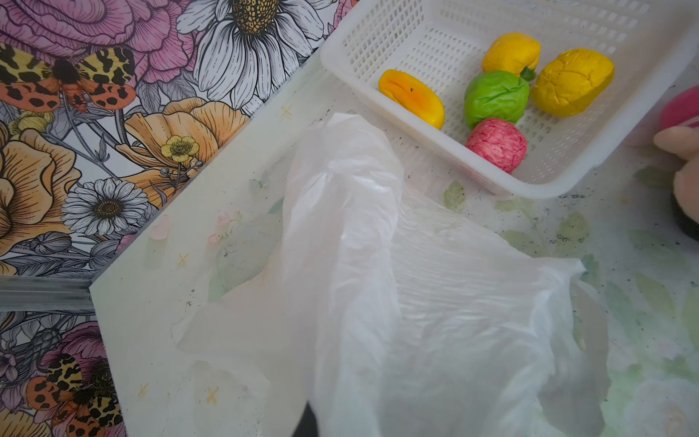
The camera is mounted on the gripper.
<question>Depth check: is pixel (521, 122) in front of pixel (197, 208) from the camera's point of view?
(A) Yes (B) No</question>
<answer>A</answer>
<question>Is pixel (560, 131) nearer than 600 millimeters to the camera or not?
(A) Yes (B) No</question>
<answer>A</answer>
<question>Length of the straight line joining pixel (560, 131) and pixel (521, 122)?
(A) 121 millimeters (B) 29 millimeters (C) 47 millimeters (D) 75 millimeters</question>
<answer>C</answer>
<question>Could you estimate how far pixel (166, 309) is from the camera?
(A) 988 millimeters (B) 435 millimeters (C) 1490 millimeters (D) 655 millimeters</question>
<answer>B</answer>
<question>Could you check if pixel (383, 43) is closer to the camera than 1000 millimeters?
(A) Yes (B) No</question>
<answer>A</answer>
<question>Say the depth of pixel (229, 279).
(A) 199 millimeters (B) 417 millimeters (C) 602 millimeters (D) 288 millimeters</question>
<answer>B</answer>
